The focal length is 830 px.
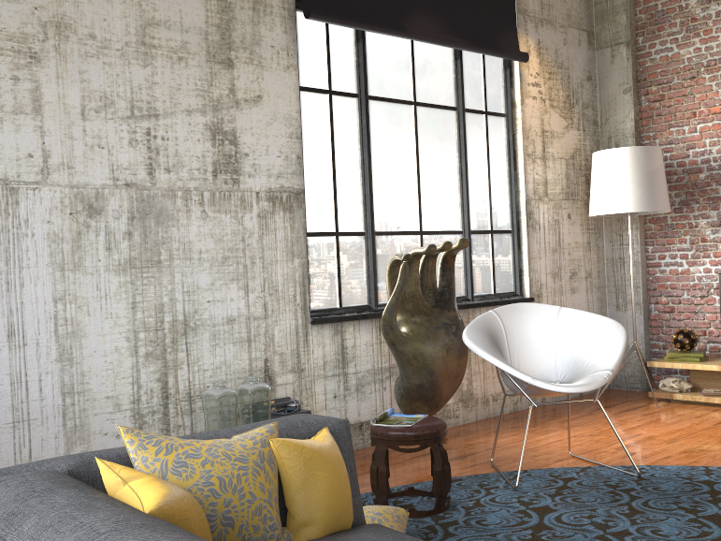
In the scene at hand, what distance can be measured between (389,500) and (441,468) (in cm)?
34

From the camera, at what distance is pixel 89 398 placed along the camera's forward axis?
4.65 metres

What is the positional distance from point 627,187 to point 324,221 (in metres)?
2.83

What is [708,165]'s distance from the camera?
7.59 m

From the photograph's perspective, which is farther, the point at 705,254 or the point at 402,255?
the point at 705,254

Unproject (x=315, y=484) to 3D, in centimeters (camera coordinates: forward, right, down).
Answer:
(234, -13, 61)

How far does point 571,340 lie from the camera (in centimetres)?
537

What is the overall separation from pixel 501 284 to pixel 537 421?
1261 millimetres

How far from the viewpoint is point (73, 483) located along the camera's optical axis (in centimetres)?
196

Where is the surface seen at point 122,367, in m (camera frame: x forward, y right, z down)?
(4.79, -1.39, 0.56)

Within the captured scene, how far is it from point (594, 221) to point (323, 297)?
3.43m

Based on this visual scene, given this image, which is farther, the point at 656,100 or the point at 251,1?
the point at 656,100

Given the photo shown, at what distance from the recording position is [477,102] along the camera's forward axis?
23.6 feet

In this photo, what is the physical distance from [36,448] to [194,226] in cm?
161

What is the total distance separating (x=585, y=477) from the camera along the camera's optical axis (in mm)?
4970

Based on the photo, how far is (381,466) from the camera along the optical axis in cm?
436

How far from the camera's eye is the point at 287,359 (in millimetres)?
5606

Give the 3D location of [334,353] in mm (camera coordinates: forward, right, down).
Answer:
(5886, -187, 588)

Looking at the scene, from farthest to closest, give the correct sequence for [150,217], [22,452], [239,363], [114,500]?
[239,363]
[150,217]
[22,452]
[114,500]

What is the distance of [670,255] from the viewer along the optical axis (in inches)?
310

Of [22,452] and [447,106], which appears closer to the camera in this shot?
[22,452]

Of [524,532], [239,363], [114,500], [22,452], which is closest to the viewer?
[114,500]

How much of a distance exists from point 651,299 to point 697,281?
48cm
